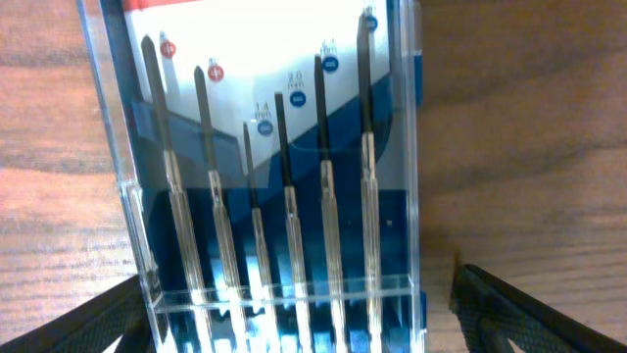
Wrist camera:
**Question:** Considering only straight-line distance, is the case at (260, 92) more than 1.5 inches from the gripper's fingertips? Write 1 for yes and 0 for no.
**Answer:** 1

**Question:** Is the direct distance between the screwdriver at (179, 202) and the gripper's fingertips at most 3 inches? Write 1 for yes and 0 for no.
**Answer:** 1

